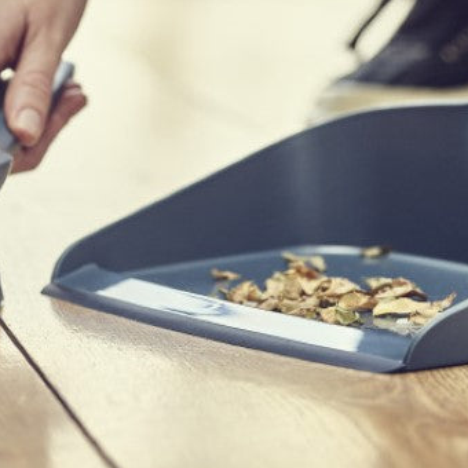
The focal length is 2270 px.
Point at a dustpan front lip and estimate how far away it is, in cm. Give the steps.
Pixel: (231, 331)
Opposite edges: (44, 286), (405, 364)
Span in pixels = √((405 − 44)² + (364 − 286)²) = 369 px
Real span ≈ 16.3 cm
Distance from the camera = focal length × real span ÷ span in pixels = 2270 × 16.3 ÷ 369 = 100.3 cm
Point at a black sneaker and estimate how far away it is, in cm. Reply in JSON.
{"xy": [443, 37], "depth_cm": 158.7}
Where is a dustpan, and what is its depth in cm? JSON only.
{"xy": [441, 225], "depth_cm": 116.3}
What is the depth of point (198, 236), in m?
1.126
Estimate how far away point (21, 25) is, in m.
1.148
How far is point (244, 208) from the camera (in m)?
1.147
